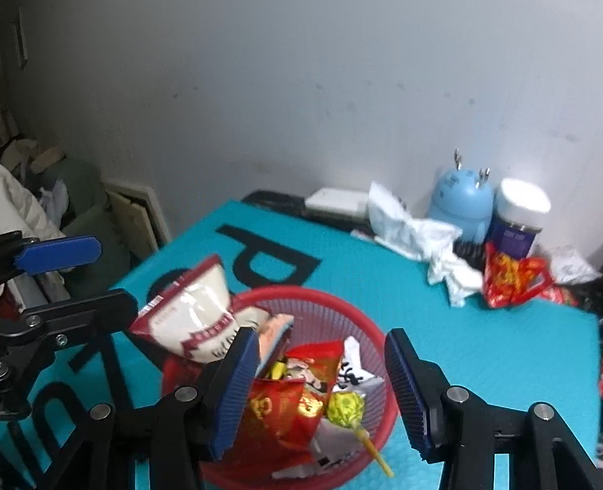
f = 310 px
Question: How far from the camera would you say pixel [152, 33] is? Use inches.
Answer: approximately 19.0in

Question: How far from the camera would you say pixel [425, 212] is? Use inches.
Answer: approximately 16.8in

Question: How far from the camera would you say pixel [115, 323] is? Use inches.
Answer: approximately 4.4in

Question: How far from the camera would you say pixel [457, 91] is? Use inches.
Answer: approximately 12.0in

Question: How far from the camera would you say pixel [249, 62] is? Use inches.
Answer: approximately 16.9in

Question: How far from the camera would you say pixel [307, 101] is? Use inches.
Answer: approximately 16.7in

